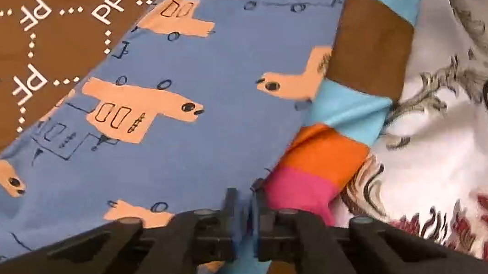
How long is the light blue strip at (x=358, y=115) at its longest point in cm?
=> 4.3
